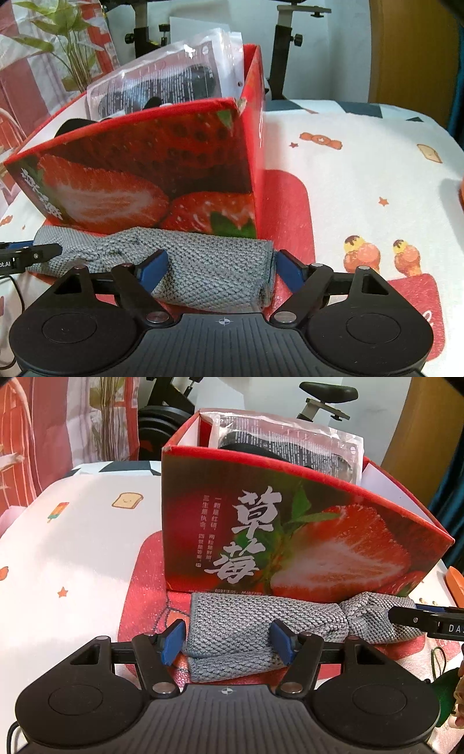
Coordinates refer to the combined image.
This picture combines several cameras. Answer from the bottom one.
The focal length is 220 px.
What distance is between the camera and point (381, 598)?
7.64 inches

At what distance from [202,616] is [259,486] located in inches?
3.78

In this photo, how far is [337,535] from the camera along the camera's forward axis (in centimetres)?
14.7

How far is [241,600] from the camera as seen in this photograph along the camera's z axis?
0.17 meters

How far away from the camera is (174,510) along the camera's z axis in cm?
13.2

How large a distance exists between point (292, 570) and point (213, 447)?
0.639ft

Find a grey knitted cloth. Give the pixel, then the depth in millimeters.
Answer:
(260, 626), 153 millimeters

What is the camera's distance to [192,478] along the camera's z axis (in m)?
0.12

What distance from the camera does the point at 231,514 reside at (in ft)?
0.44

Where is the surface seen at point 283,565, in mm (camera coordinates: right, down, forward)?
(45, -6, 170)

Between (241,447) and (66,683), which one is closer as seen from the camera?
(66,683)

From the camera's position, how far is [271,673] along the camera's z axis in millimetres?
152

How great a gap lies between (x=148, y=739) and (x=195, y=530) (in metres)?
0.13

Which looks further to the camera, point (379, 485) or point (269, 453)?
point (379, 485)

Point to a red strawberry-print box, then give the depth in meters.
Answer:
(290, 539), 0.150 meters

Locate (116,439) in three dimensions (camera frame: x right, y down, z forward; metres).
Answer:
(-0.332, -0.397, 0.500)

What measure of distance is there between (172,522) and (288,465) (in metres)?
0.08

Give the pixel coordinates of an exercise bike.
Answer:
[324,394]

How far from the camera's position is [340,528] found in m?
0.14

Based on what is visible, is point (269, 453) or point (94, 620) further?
point (269, 453)

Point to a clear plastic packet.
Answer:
(290,444)
